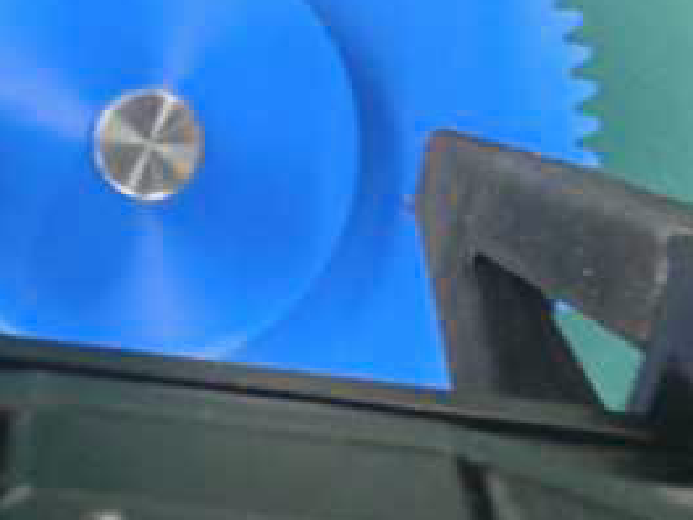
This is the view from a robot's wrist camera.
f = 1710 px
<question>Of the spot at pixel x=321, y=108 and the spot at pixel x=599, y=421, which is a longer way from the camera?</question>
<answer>spot at pixel x=321, y=108</answer>
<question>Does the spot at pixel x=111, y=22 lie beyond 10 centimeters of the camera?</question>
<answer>Yep</answer>
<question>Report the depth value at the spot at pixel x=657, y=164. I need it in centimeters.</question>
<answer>26.9</answer>
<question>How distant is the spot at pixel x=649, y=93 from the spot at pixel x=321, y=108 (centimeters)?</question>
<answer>10.3</answer>
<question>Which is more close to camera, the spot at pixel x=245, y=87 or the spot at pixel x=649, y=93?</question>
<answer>spot at pixel x=245, y=87</answer>
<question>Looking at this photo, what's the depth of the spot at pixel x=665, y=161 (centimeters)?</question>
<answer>26.9</answer>
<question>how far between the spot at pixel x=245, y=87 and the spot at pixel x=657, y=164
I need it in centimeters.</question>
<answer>11.0</answer>
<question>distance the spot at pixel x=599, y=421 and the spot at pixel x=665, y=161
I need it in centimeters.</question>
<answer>14.6</answer>
